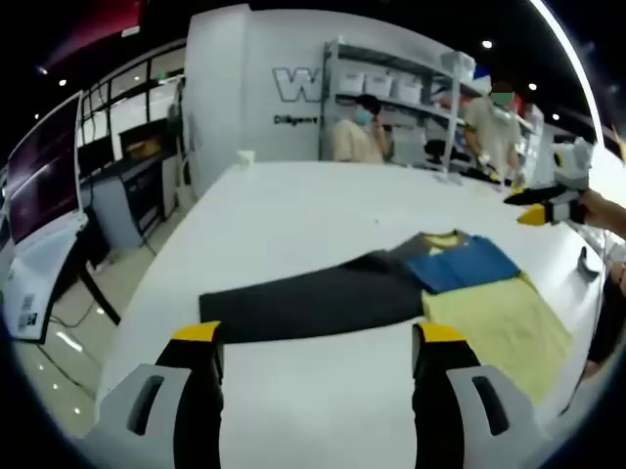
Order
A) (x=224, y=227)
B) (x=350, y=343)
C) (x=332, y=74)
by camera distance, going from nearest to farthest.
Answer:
(x=350, y=343), (x=224, y=227), (x=332, y=74)

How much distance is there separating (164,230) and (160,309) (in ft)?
6.806

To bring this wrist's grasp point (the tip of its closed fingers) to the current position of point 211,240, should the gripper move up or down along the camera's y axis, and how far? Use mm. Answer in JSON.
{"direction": "up", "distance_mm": 37}

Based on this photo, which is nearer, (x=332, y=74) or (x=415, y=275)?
(x=415, y=275)

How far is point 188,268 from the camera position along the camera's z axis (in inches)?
12.42

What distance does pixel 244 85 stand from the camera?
6.218 feet

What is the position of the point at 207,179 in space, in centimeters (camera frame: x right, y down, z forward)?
(-133.9, -67.2, 221.7)

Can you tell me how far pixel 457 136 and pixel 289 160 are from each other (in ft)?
8.515

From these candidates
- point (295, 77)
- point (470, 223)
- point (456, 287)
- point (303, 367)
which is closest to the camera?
point (303, 367)

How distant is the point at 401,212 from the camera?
1.771 feet

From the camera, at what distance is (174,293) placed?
26.4cm

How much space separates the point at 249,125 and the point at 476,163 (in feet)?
7.892

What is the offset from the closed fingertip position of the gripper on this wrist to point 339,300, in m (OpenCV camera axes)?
(0.034, 0.043, 0.160)

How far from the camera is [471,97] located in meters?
1.851

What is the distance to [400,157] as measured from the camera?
6.168ft

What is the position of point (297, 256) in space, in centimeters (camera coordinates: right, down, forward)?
(-3.6, 3.9, 36.5)

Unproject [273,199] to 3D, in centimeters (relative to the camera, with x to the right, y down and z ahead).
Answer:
(-12.4, -9.7, 56.6)

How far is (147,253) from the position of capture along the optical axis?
145.0 cm

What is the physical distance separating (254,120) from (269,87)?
464 millimetres

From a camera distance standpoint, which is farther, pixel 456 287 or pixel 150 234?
pixel 150 234

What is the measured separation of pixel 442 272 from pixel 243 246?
14.83 inches

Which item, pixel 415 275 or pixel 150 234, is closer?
pixel 415 275

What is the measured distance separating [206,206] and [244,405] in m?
0.508

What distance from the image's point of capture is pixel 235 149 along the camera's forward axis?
7.057ft

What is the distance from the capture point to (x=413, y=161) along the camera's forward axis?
1.936m

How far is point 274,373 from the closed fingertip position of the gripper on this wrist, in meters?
0.128

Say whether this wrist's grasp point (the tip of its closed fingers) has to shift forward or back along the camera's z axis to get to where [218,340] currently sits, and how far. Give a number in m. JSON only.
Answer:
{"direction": "back", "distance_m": 0.038}
